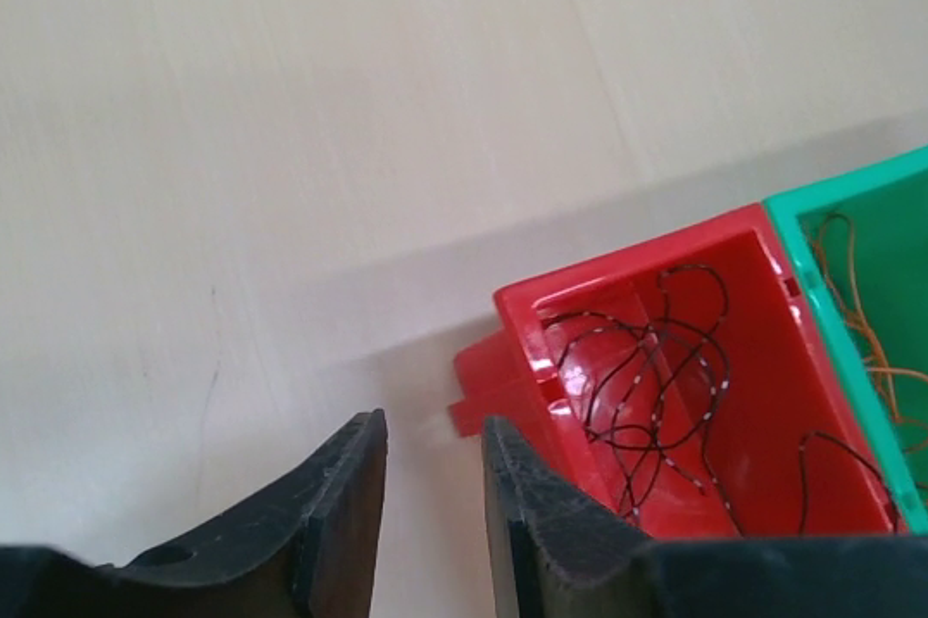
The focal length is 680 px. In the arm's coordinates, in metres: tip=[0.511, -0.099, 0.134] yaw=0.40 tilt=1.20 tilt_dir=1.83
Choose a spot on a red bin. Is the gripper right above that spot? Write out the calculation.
Red bin: at (720, 434)
Going straight down, the gripper lands at: (346, 478)
Error right in the picture ≈ 0.159 m
Error up in the picture ≈ 0.021 m
Picture right, in the arm's axes = (cos(yaw), sin(yaw)) = (cos(0.40), sin(0.40)) = (0.921, 0.389)
Picture up, in the arm's axes = (-sin(yaw), cos(yaw)) = (-0.389, 0.921)
Move = error right × picture right + error up × picture up = 0.159 × (0.921, 0.389) + 0.021 × (-0.389, 0.921) = (0.138, 0.081) m
Goal = tip + move = (0.511, -0.099) + (0.138, 0.081) = (0.649, -0.018) m
Length of the move = √(0.138² + 0.081²) = 0.160 m
Lined up (within 0.02 m)? 0.160 ≥ 0.02, so no
